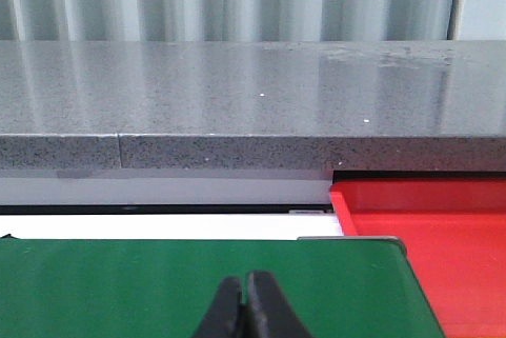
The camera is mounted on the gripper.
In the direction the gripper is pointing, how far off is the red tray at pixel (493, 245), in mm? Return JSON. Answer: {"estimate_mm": 334}
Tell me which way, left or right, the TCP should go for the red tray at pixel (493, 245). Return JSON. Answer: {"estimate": "right"}
